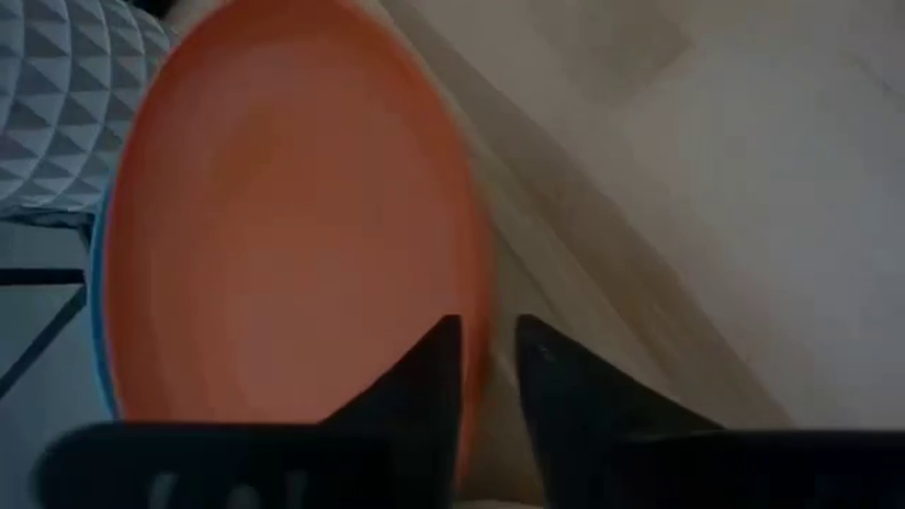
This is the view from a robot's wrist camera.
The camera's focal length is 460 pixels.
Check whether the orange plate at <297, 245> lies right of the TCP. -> No
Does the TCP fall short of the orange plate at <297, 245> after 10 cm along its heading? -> No
